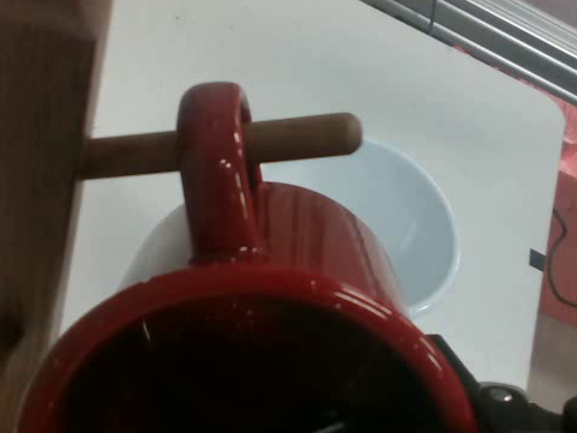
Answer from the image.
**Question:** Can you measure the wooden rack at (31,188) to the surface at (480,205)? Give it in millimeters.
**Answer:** ~476 millimetres

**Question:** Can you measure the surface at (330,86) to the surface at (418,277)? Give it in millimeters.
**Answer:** ~224 millimetres

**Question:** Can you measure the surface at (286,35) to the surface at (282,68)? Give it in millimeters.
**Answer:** ~44 millimetres

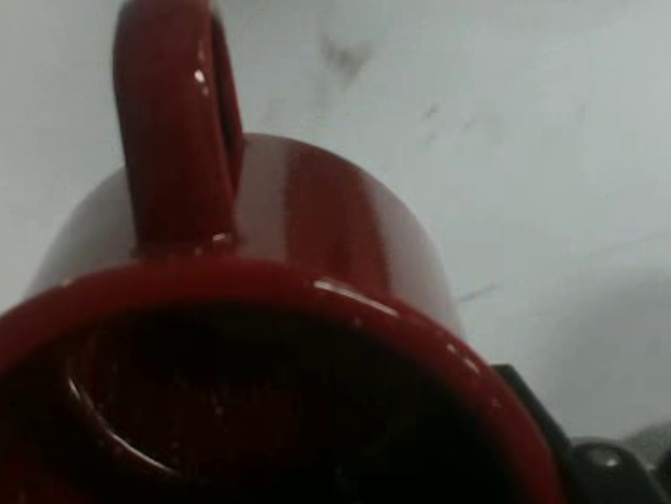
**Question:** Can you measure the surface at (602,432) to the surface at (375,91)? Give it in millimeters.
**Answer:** ~151 millimetres

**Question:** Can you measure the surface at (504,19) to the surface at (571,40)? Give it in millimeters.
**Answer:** ~27 millimetres

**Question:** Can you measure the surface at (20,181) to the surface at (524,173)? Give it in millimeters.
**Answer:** ~192 millimetres

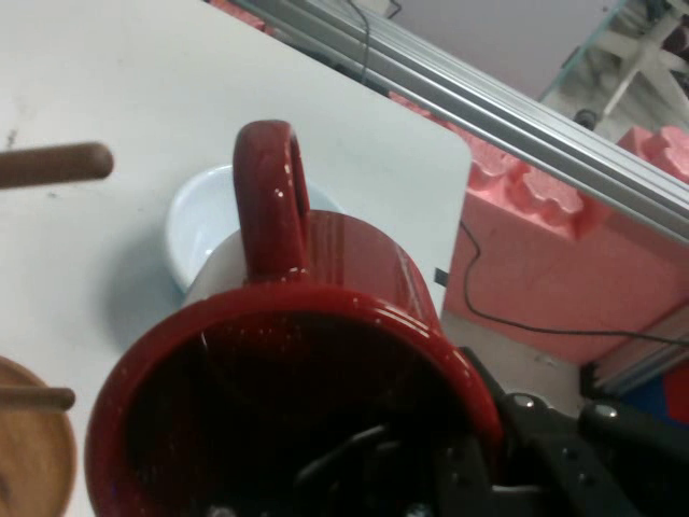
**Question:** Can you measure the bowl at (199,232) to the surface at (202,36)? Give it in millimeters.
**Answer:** ~274 millimetres

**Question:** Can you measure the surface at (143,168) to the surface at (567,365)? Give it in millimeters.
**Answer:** ~1104 millimetres

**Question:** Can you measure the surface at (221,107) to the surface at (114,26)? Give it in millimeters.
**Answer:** ~127 millimetres

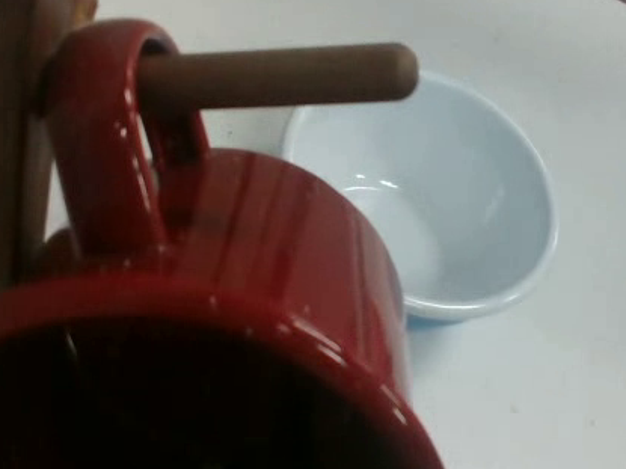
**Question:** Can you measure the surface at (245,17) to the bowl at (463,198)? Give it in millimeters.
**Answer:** ~183 millimetres

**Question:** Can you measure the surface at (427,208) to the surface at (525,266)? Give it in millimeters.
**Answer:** ~84 millimetres

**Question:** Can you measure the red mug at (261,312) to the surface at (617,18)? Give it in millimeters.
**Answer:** ~608 millimetres

